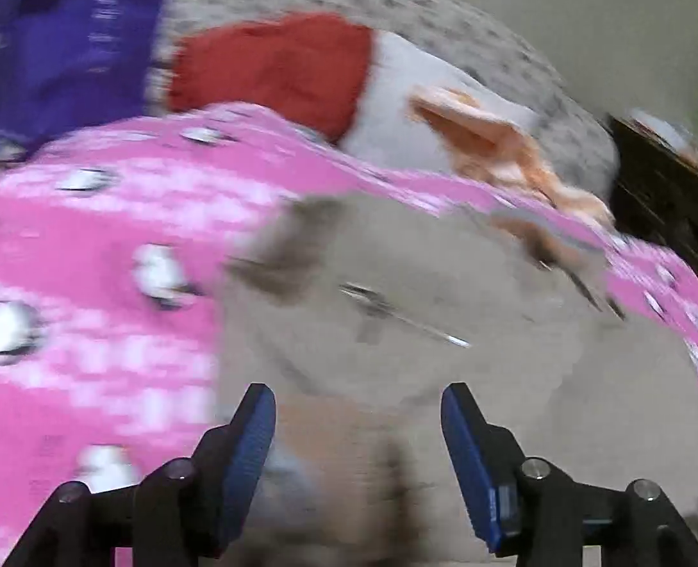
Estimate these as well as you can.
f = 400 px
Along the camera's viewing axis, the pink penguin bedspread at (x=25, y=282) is one hundred ninety-four millimetres out.
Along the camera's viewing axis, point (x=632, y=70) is nine hundred ninety millimetres out.
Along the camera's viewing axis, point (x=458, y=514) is one hundred sixty-six millimetres out.
